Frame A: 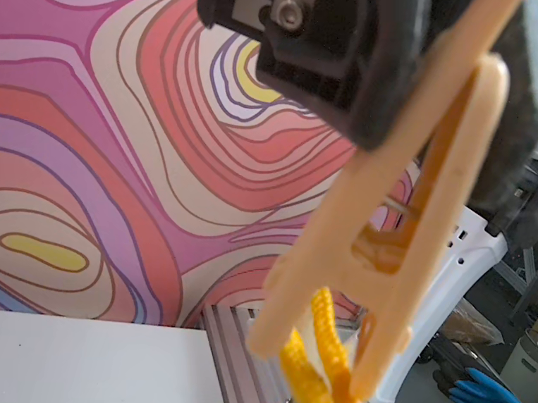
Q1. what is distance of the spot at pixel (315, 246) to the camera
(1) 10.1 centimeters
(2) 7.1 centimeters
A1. 2

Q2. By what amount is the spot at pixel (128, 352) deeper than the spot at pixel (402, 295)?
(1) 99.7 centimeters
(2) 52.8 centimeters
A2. 2

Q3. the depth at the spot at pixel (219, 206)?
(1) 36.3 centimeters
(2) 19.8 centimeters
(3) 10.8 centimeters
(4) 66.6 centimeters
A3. 4

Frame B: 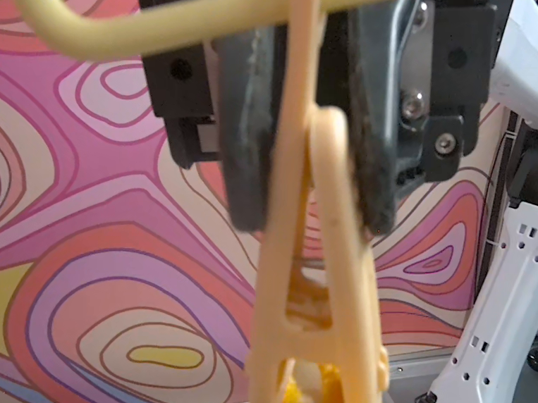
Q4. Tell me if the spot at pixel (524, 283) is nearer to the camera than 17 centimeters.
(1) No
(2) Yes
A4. 1

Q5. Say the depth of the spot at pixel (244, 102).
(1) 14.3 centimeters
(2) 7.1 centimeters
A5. 2

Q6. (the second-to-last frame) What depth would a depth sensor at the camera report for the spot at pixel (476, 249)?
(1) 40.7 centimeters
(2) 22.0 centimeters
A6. 1

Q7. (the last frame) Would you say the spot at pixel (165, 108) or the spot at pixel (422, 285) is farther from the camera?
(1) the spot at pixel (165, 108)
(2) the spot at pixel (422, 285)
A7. 2

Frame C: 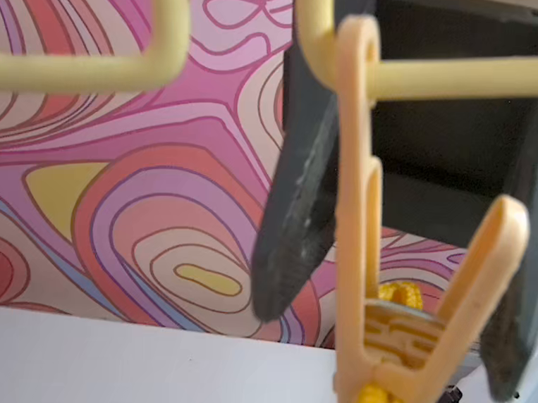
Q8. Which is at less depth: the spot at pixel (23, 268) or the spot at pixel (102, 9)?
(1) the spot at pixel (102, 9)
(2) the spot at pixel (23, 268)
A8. 1

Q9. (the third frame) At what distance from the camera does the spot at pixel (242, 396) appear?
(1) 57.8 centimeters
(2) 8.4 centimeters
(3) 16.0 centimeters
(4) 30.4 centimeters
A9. 1

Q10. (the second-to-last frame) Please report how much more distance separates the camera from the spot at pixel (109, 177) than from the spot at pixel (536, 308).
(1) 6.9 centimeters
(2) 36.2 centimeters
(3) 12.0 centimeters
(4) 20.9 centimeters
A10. 4

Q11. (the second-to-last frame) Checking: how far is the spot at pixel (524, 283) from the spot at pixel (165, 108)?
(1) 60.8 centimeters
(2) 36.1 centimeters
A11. 2

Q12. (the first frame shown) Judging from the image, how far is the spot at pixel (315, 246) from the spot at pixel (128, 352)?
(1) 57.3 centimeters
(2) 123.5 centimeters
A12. 1

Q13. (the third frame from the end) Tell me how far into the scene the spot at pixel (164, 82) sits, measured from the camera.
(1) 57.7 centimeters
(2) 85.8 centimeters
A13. 1

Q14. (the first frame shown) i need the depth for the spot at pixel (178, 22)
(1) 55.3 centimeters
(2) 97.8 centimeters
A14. 1

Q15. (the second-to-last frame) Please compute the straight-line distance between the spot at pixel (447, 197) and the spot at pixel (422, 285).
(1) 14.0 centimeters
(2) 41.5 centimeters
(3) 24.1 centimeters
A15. 1

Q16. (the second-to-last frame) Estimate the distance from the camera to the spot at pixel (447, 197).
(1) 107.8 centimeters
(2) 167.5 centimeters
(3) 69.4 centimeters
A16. 3

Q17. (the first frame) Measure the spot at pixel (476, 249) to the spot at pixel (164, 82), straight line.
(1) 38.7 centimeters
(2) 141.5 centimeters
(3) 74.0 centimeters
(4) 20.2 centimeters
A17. 1

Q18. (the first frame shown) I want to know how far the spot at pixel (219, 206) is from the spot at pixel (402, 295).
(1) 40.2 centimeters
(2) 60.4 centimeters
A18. 2

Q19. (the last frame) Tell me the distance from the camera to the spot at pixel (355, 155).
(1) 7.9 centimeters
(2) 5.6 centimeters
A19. 1

